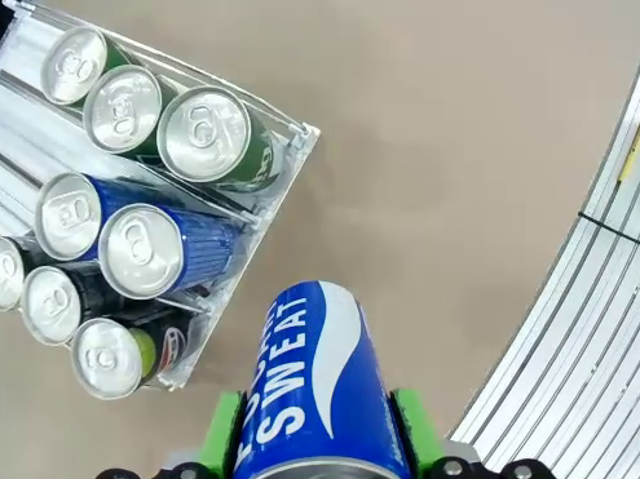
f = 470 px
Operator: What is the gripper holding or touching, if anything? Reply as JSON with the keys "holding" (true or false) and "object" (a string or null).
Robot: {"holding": true, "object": "blue and white drink can"}
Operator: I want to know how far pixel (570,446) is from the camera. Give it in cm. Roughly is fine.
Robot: 48
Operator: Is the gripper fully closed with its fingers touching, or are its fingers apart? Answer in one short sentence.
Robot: The gripper's fingers are apart, closed only as far as the object between them allows.
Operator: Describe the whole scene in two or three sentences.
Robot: A gripper with green fingers is at the bottom of the view, with a blue and white can between its fingers. On the left, a clear rack holds rows of drink cans with silver tops, some green, some blue and some dark. The background surface is plain beige-brown, and a slatted silvery surface is visible on the right.
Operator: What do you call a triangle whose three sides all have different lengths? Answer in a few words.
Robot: A scalene triangle
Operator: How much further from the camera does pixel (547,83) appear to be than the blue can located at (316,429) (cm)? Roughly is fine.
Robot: 25
